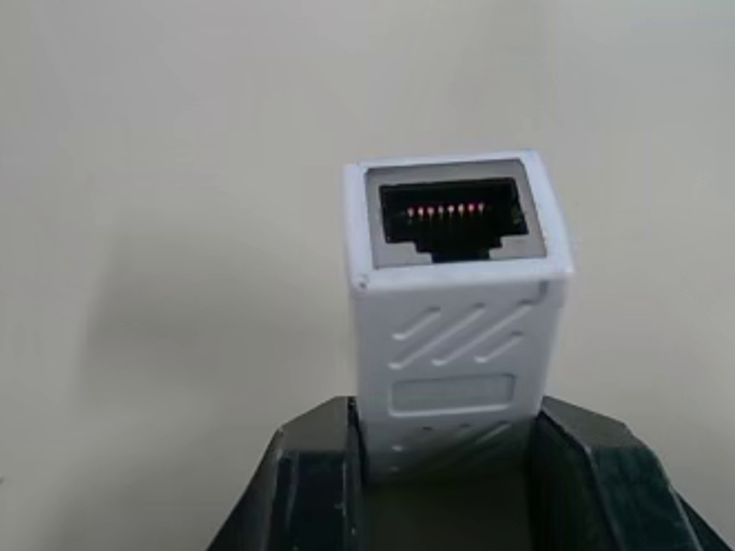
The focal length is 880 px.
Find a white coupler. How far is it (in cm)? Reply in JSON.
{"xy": [457, 324], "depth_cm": 8.2}
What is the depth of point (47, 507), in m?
0.100
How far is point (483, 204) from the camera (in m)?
0.085
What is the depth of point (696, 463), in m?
0.104
